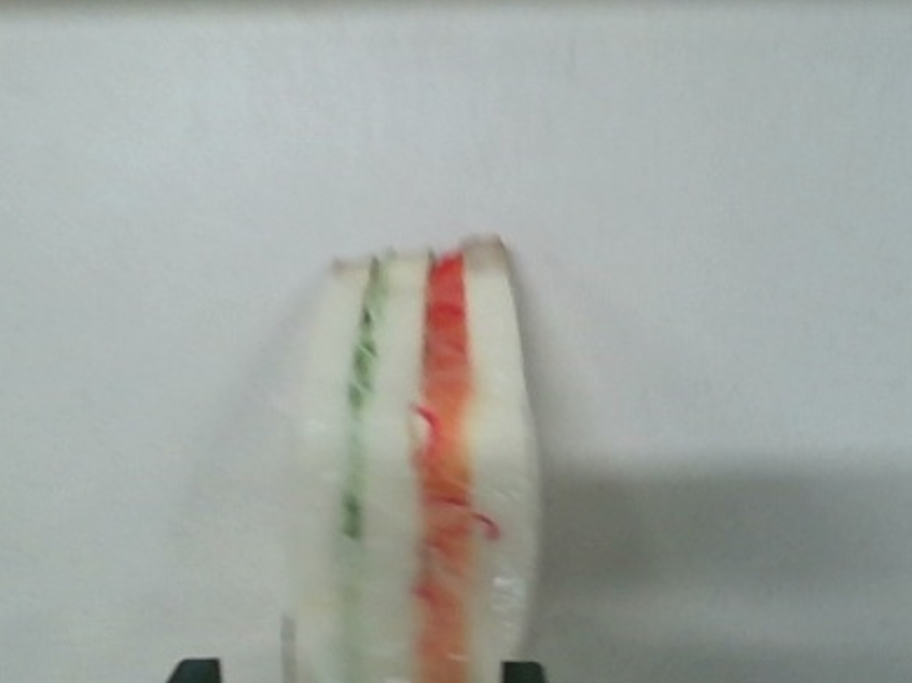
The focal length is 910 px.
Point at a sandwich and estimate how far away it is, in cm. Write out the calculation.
Pixel: (405, 541)
Endpoints: (292, 552), (540, 564)
Apparent size = sqrt((540 - 292)**2 + (564 - 552)**2) = 248 px
Actual size ~ 5.4 cm
Depth = focal length * actual size / apparent size = 910 * 5.4 / 248 = 19.8 cm
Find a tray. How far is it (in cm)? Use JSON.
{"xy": [847, 188], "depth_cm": 23.3}
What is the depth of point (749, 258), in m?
0.236
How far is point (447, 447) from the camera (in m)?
0.188
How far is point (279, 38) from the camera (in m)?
0.237
